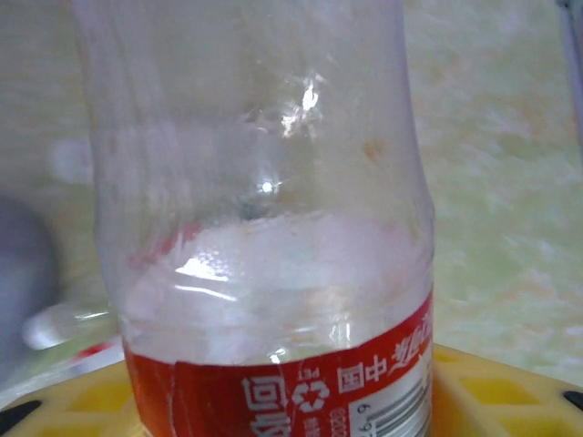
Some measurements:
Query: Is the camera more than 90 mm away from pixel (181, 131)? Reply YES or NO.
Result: YES.
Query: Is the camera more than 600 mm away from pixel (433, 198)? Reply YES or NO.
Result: NO.
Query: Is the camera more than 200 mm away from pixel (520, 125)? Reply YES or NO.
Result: YES.
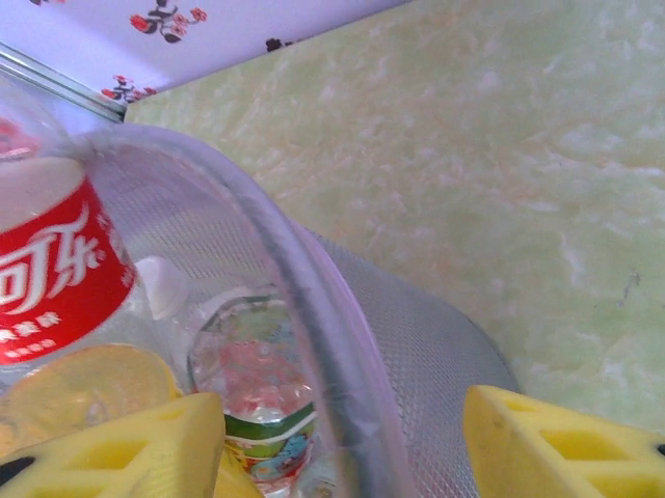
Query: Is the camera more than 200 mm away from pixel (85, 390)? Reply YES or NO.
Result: NO.
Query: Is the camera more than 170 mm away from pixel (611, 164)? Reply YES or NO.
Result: YES.
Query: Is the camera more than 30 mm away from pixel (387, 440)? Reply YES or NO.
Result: YES.
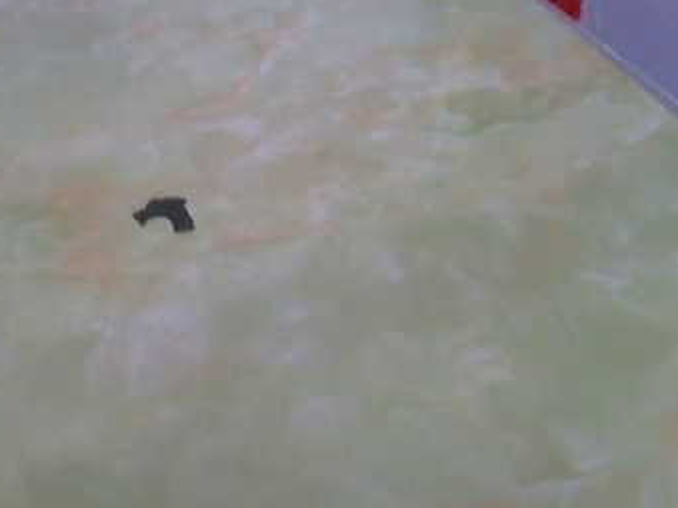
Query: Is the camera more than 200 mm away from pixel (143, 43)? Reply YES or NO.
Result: YES.
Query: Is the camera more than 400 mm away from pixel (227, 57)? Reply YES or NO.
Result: NO.
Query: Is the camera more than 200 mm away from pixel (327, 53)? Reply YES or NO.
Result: YES.
